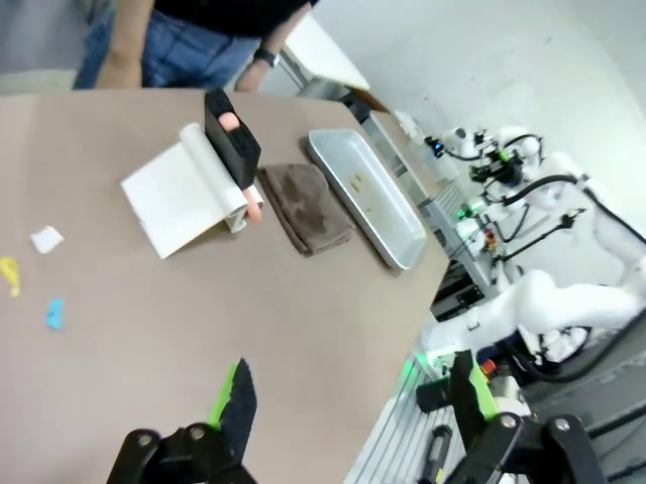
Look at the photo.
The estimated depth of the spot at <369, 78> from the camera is 3.60 meters.
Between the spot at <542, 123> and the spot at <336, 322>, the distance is 3.51 meters.
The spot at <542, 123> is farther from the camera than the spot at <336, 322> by 2.44 meters.
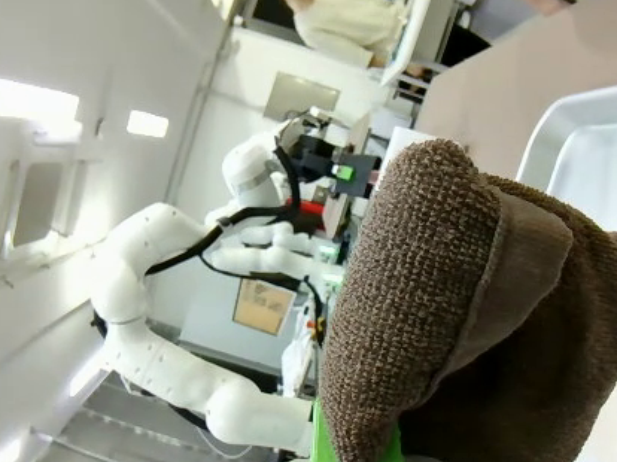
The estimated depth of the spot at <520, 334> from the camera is 0.13 meters.
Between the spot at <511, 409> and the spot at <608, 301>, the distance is 0.04 meters.
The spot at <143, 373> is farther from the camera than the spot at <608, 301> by 0.91 meters.
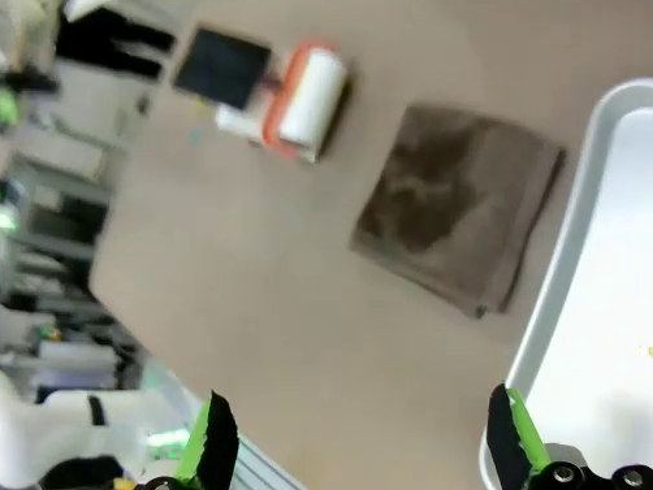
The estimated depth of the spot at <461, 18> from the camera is 0.46 meters.
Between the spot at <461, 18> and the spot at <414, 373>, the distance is 0.37 meters.
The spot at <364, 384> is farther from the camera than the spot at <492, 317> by 0.09 meters.
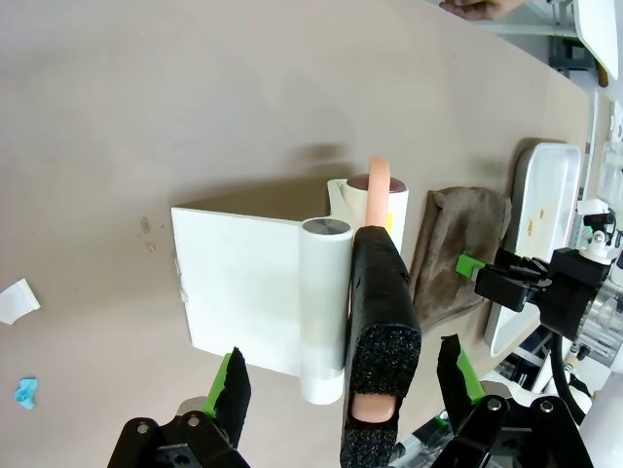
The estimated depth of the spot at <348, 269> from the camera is 0.16 meters.
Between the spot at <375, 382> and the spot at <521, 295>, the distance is 0.25 meters.
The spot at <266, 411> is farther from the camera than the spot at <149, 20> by 0.16 meters.
